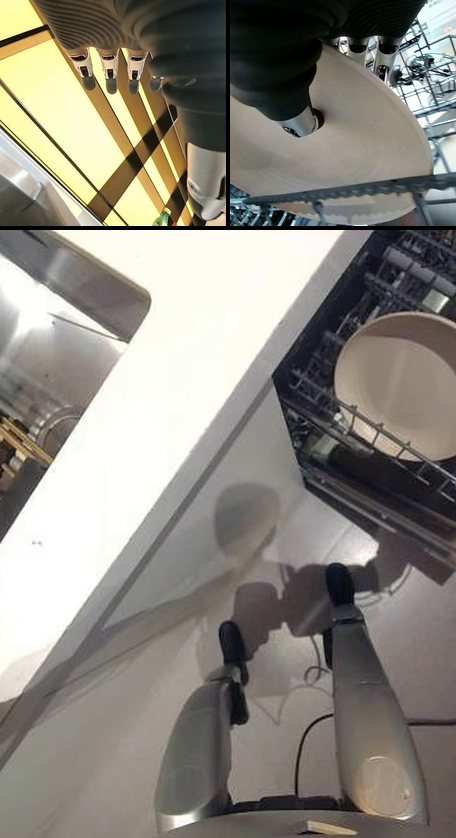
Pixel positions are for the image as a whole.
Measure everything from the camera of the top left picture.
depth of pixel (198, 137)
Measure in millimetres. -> 62 millimetres
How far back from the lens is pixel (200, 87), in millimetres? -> 53 millimetres
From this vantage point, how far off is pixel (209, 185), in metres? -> 0.068 metres
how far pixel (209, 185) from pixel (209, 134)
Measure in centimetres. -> 2.9 centimetres
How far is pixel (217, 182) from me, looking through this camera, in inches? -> 2.6 inches
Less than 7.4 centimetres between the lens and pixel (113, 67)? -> nope
